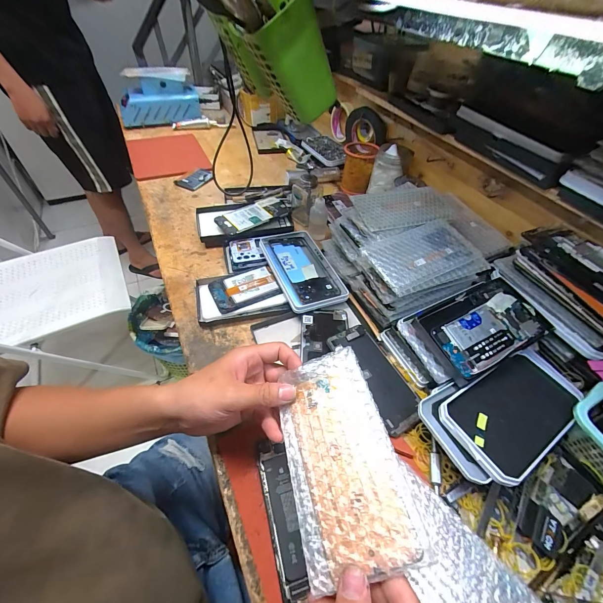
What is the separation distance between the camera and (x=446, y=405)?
341mm

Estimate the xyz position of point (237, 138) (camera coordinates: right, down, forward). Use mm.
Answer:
(-189, -487, 874)

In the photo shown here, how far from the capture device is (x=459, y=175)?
0.565 m

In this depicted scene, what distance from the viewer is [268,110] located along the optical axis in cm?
91.0

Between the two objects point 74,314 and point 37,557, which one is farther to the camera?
point 74,314

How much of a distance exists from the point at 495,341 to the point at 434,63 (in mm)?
489

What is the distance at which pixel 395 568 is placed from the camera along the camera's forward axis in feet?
0.658

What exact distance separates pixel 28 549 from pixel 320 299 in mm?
387

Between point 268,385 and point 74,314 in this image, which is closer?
point 268,385

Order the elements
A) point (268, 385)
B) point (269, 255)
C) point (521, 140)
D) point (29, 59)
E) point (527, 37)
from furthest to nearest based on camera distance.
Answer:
point (29, 59) > point (269, 255) > point (521, 140) > point (268, 385) > point (527, 37)

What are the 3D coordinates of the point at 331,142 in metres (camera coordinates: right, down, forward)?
(0.085, -0.453, 0.835)

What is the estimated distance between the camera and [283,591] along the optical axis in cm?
27.0

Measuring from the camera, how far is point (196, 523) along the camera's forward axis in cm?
43.9

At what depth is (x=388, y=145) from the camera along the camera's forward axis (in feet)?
2.096

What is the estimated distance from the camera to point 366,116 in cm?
66.9

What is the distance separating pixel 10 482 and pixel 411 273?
452mm

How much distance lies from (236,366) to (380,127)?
0.649 metres

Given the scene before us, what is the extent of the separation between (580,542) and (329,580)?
0.925ft

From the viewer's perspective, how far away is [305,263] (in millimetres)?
535

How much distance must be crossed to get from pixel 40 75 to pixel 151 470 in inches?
39.71

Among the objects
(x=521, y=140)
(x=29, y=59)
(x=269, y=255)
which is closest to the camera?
(x=521, y=140)

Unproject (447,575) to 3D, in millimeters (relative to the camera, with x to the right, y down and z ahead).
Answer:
(134, 253, 271)

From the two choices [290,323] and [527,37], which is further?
[290,323]
